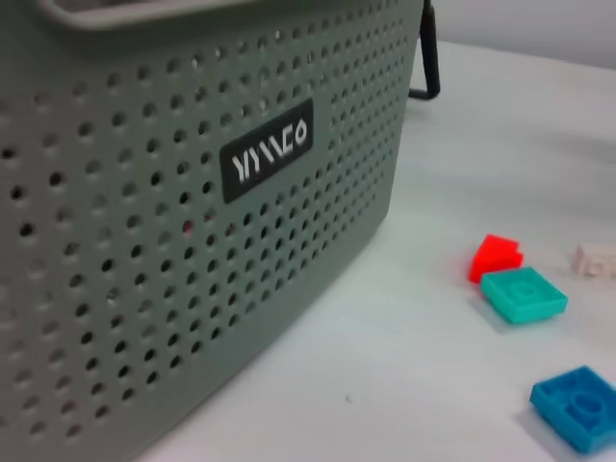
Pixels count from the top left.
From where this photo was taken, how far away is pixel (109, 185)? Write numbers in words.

one hundred sixty-one millimetres

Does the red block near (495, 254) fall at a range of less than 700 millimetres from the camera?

yes

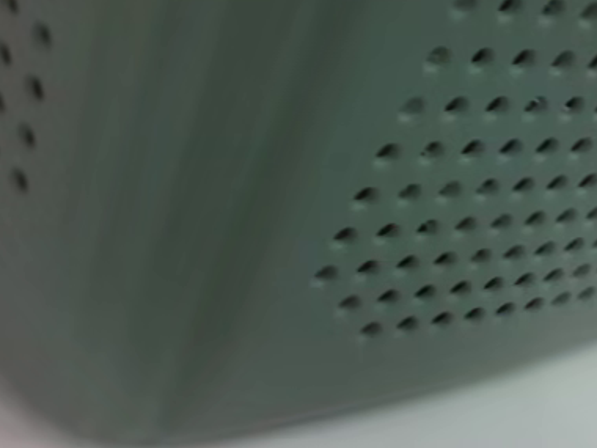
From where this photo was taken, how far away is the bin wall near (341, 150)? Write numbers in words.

one hundred fifty-nine millimetres

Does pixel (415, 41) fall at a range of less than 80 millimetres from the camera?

no

